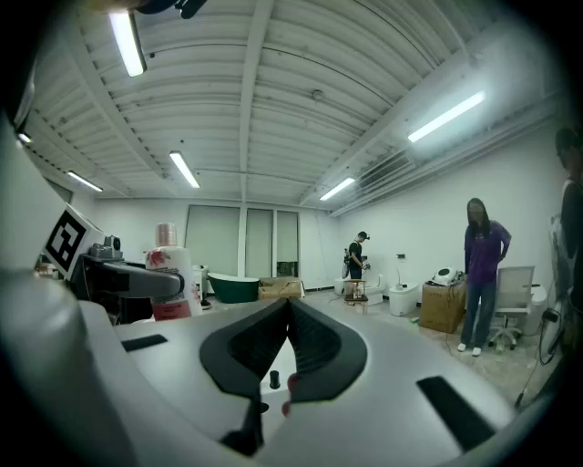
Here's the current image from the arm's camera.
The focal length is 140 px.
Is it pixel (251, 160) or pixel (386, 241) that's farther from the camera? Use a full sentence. Of pixel (251, 160) and pixel (386, 241), the more distant from the viewpoint is pixel (386, 241).
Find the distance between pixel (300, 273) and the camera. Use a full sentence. The camera is separated from pixel (300, 273) by 4.15 m.
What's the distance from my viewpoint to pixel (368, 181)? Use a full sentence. Pixel (368, 181) appears at a camera distance of 2.69 m.
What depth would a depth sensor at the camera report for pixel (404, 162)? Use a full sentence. As far as I can tell, pixel (404, 162) is 1.88 m from the camera.
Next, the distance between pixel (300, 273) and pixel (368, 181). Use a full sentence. The distance separating pixel (300, 273) and pixel (368, 181) is roughly 3.14 m.
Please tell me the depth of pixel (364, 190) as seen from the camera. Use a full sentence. From the lens, pixel (364, 190) is about 3.10 m away.
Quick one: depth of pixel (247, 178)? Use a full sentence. Along the camera's viewing axis, pixel (247, 178) is 3.04 m out.
